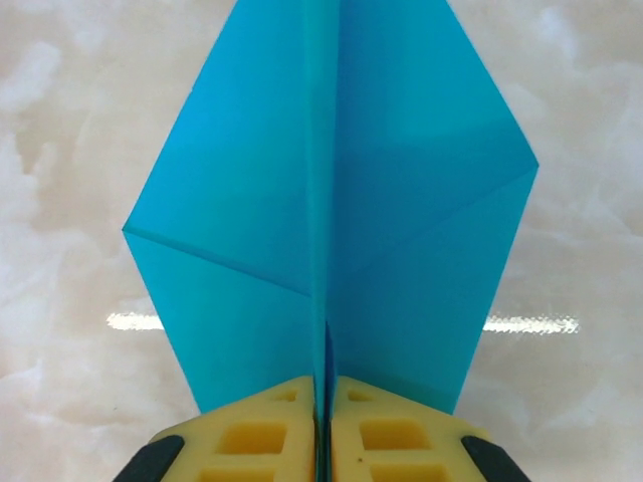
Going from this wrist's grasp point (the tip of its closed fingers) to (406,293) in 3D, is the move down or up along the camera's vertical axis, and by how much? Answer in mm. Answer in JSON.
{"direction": "up", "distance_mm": 24}

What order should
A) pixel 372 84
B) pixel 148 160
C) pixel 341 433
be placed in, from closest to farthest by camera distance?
pixel 341 433 < pixel 372 84 < pixel 148 160

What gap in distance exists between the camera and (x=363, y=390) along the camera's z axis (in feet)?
0.266

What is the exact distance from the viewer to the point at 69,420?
108 millimetres

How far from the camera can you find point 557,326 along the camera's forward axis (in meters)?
0.106

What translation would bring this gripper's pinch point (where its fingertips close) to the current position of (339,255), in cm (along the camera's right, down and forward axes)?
(0.3, -3.3, 0.1)

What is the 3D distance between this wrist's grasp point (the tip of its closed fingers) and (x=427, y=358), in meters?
0.026

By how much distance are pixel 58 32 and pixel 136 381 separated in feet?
0.353

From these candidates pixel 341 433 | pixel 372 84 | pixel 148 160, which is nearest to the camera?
pixel 341 433

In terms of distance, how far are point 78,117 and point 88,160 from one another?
0.014m

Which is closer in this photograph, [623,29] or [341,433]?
[341,433]

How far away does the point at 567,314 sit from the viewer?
0.106 metres

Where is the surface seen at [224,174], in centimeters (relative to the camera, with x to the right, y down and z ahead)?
(-2.4, -1.7, 9.7)

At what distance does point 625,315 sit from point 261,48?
4.64 inches

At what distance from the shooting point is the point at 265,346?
9.5 cm

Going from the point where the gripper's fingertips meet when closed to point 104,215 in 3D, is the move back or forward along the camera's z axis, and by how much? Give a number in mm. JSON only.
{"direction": "forward", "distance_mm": 20}

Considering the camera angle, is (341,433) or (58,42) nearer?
(341,433)

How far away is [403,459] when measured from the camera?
0.058 m

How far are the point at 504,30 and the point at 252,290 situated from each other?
0.104 m

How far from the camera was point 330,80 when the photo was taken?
0.307ft

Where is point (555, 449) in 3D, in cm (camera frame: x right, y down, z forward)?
(6.1, 5.4, 10.3)

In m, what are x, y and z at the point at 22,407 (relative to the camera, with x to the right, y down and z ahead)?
(-0.084, 0.045, 0.109)

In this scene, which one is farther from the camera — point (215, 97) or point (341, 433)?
point (215, 97)

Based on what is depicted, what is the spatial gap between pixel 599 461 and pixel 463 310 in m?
0.056

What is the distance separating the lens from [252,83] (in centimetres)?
9.6

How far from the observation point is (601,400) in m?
0.104

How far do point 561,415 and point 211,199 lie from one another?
0.107m
